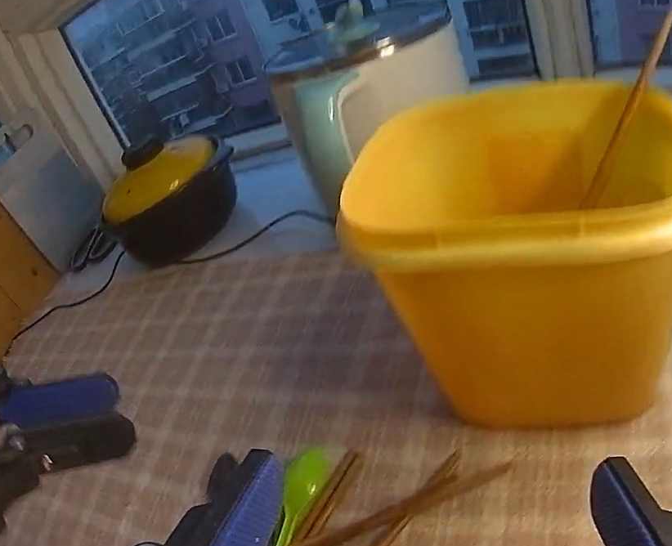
how far between the surface at (84, 112) and the surface at (168, 346)
Round it.
About 49 cm.
Camera-to-surface at (84, 112) range? Round it.
About 69 cm.
depth of the surface at (168, 346)
Round it.
About 42 cm.
distance from camera to the surface at (459, 345)? Round it.
About 20 cm.
The surface at (566, 188) or the surface at (107, 87), farther from camera?
The surface at (107, 87).
